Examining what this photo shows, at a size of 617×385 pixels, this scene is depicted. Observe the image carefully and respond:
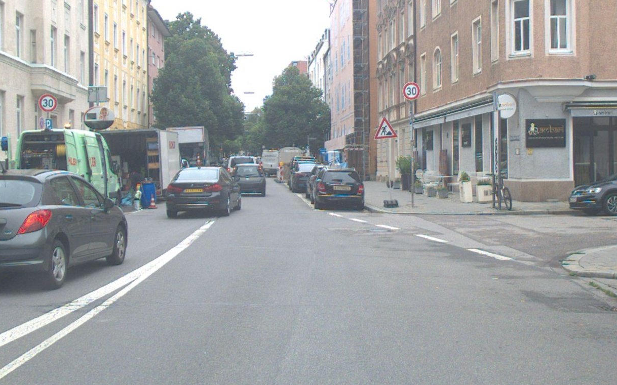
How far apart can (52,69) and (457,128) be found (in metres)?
19.5

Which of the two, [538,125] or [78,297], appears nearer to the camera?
[78,297]

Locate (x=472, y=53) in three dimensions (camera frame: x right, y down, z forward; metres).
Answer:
(6.74, -5.44, 33.22)

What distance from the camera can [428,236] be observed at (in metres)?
17.5

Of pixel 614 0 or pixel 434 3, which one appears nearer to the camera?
pixel 614 0

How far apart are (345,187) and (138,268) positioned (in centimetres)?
1646

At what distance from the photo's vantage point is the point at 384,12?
186 ft

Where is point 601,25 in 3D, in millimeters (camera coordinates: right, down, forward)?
(9908, -5401, 27341)

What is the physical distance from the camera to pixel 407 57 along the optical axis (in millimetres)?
47548

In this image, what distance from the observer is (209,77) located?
7392 centimetres

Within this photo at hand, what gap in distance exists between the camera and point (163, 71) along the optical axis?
74783 mm

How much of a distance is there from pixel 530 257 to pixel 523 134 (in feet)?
46.8

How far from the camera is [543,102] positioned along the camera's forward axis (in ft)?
89.8

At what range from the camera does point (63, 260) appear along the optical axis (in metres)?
10.6

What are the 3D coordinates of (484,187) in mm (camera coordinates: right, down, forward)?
(6127, -177, 28376)

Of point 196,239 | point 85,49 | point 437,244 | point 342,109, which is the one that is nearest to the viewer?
point 437,244

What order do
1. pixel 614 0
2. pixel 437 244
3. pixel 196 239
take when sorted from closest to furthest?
pixel 437 244 → pixel 196 239 → pixel 614 0

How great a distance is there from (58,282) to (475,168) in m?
25.3

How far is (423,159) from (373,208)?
16.2m

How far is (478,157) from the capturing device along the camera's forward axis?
33177 mm

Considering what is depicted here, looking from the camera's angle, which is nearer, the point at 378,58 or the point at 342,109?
the point at 378,58

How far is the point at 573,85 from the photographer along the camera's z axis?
2691cm

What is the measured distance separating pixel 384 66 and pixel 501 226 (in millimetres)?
37758
